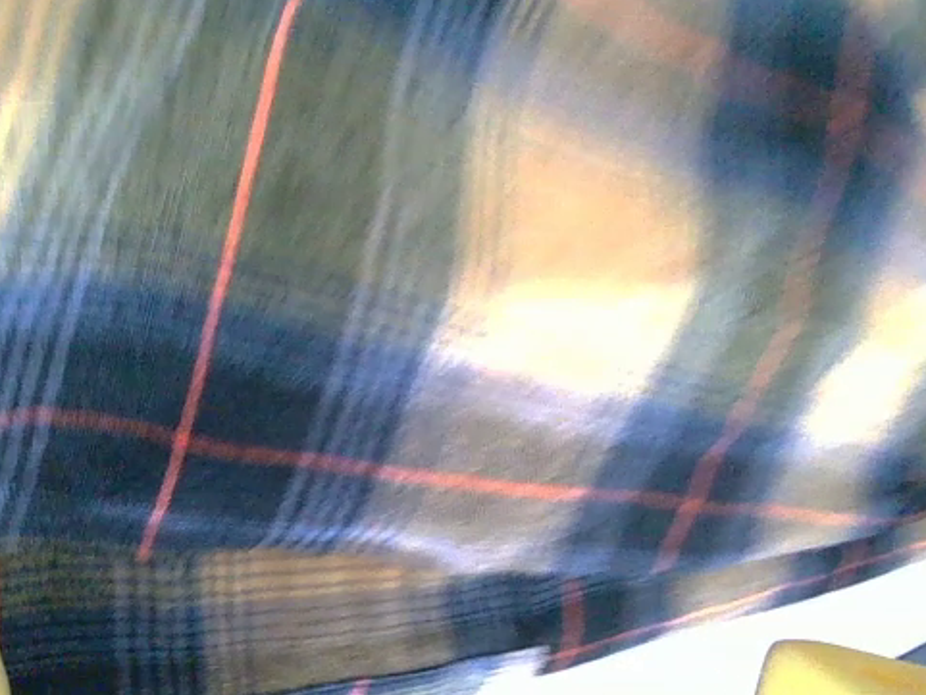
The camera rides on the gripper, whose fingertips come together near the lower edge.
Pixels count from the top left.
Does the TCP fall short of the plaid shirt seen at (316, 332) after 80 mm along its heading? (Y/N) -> N
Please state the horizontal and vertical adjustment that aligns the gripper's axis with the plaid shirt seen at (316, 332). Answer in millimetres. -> Move the gripper 11 mm left and 26 mm up.
